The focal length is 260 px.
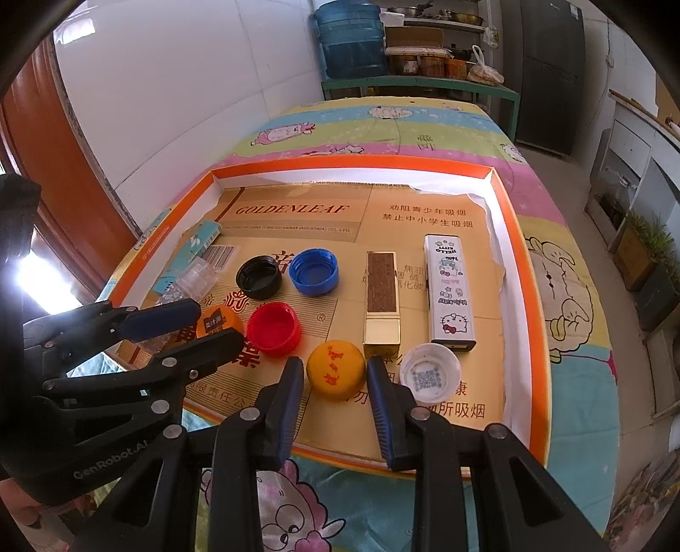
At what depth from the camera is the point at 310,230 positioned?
0.203 m

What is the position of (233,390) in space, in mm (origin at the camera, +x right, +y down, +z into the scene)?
(-60, 54, 136)

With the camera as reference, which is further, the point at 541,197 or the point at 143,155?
the point at 143,155

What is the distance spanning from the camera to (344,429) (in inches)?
4.57

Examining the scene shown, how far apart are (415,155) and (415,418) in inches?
11.57

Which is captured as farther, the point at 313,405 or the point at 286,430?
the point at 313,405

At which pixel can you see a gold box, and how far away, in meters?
[381,306], 0.132 meters

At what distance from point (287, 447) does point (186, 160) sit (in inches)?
17.17

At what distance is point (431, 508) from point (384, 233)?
0.176 meters

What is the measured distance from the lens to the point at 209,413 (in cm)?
11.0

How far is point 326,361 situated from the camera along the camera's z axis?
0.397 feet

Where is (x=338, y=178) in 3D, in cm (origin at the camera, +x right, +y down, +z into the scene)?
(0.1, -11.5, 23.6)

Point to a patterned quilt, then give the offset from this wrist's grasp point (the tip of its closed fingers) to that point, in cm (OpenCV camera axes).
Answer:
(383, 123), offset (7.4, -32.1, 22.7)

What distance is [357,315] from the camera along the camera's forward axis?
0.152 metres

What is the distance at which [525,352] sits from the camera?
10.9cm

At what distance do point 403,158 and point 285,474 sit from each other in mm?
246

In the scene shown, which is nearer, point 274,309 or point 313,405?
point 313,405

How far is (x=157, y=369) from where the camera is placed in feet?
0.281

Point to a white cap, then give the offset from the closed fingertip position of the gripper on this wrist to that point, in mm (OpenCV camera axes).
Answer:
(429,374), offset (44, 2, -11)

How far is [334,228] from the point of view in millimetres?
200

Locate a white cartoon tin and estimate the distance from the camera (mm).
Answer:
[449, 289], 139 mm
